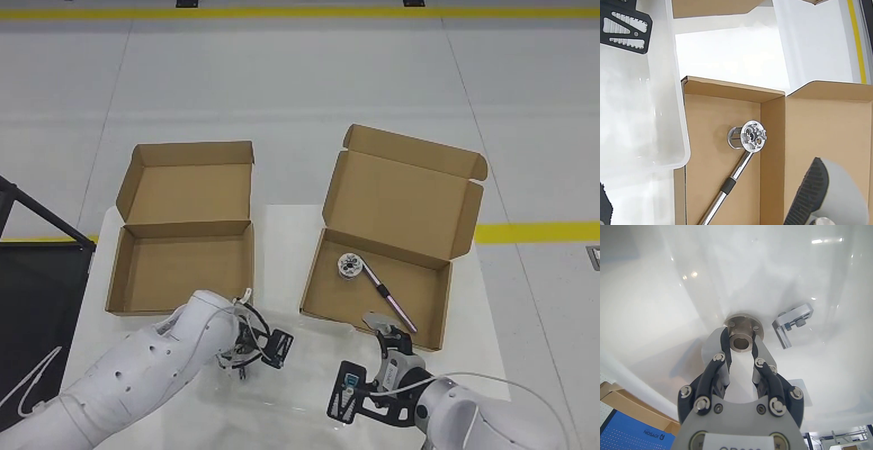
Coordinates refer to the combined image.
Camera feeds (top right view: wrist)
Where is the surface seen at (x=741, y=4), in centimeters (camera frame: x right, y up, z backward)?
(0.6, 20.3, -43.5)

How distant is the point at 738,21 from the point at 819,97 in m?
0.229

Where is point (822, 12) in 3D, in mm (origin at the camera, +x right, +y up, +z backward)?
(645, 752, -1777)

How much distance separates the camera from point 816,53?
1709 mm

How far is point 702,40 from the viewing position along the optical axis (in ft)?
1.352

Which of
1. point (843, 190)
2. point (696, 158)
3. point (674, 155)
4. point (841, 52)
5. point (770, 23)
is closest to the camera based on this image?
point (843, 190)

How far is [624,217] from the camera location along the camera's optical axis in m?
0.289

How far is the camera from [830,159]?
0.441 metres

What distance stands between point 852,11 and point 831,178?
2.336 m

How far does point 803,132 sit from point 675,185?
0.269m

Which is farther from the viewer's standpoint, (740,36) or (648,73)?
(740,36)

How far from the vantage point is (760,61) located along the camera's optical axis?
49.3 cm

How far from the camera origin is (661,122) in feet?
1.108

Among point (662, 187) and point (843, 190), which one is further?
point (662, 187)

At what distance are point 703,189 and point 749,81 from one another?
24.6 cm

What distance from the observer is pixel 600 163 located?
282 mm

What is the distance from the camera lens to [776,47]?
52.7 cm
